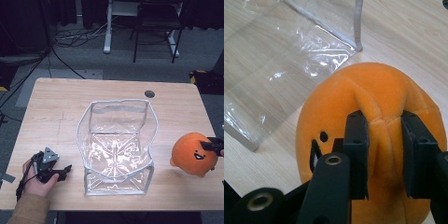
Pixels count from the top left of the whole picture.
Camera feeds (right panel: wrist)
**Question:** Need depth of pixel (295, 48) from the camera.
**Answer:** 38.0cm

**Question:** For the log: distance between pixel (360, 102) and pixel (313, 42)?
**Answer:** 31.3cm

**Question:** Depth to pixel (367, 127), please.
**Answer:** 8.8cm

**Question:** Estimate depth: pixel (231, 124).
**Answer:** 33.3cm

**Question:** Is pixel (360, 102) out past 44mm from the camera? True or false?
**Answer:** True

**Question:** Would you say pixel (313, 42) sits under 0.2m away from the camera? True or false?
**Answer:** False

